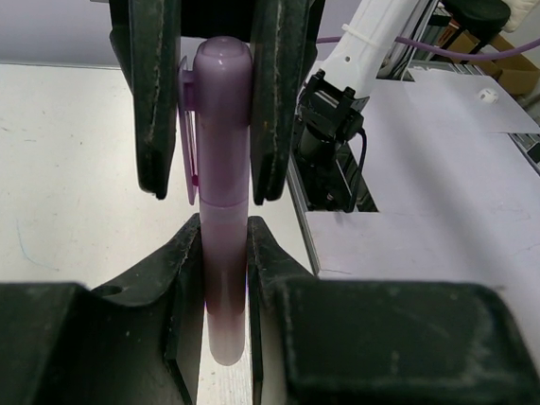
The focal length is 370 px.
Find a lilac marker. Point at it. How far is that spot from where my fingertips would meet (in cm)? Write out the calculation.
Where the fingertips would meet: pixel (228, 223), depth ≈ 14.9 cm
Lilac marker: pixel (222, 61), depth ≈ 8.3 cm
Ahead = object depth - fingertip depth = 8.3 - 14.9 = -6.6 cm
Right of the fingertips ≈ 0.1 cm
Down from the fingertips ≈ -4.3 cm
Distance = √(ahead² + right² + down²) = √((-6.6)² + 0.1² + (-4.3)²) = 7.9 cm
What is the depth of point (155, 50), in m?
0.07
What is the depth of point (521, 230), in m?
0.58
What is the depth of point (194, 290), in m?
0.08
